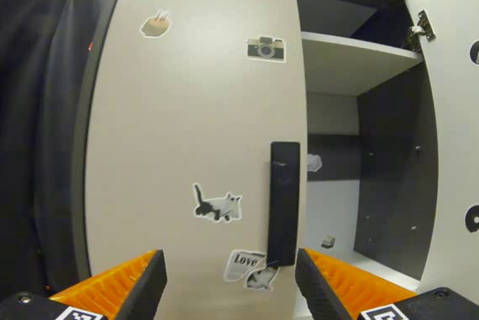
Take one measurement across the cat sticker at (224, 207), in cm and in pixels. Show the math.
Real size ≈ 5.1 cm
Edge pixels: (194, 200), (242, 212)
Size in the image = √((242 − 194)² + (212 − 200)²) = 49 px
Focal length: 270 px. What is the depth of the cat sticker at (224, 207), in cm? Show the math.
Depth = focal length × real size ÷ size in the image = 270 × 5.1 ÷ 49 = 28.1 cm
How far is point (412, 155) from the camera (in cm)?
39.1
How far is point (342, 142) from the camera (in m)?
0.612
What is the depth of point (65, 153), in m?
0.679
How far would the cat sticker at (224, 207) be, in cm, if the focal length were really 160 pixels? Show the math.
Depth = focal length × real size ÷ size in the image = 160 × 5.1 ÷ 49 = 16.7 cm
